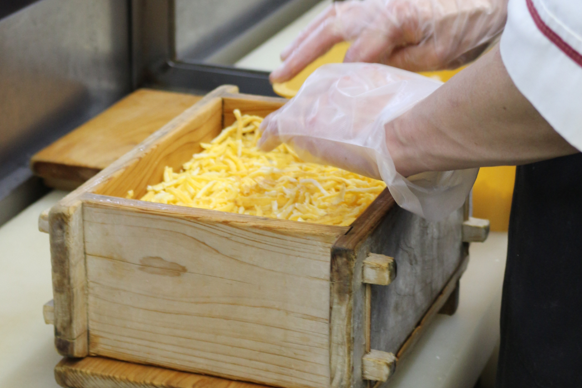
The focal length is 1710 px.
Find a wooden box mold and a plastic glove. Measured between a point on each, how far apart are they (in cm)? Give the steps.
Wooden box mold: at (242, 274), depth ≈ 127.6 cm
Plastic glove: at (416, 20), depth ≈ 146.7 cm
Offset across the image ≈ 24.6 cm
Depth offset = 146.7 − 127.6 = 19.1 cm
Distance = √(offset across the image² + depth offset²) = √(24.6² + 19.1²) = 31.1 cm
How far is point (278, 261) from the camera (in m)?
1.26
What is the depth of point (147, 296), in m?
1.31
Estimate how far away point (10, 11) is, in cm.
163.1
